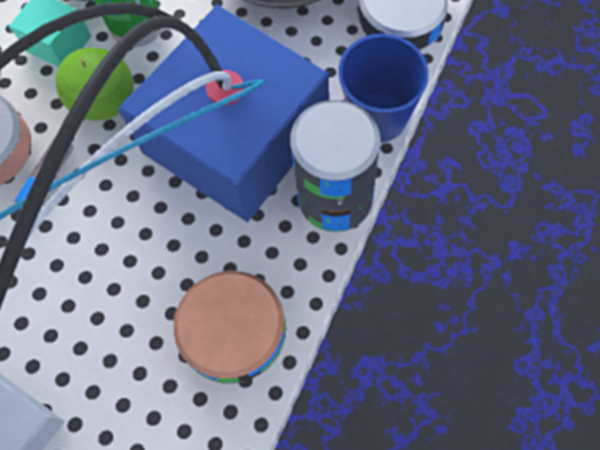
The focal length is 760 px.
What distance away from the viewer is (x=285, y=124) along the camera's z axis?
2.006 ft

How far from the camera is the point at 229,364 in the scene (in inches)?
23.56

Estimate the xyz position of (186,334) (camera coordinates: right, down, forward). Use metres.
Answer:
(-0.085, 0.083, 0.608)

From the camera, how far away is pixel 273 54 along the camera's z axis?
0.633 metres

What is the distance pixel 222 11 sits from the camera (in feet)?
2.130

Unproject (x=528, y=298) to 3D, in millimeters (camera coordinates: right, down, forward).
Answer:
(443, 143, 1443)

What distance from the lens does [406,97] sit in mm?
688

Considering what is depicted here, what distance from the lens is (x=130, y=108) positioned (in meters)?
0.621

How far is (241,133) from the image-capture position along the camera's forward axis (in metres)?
0.609

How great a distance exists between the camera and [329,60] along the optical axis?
0.727 metres

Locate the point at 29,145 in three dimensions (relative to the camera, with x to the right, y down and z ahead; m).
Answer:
(-0.231, -0.070, 0.699)

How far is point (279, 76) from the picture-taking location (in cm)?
62.5
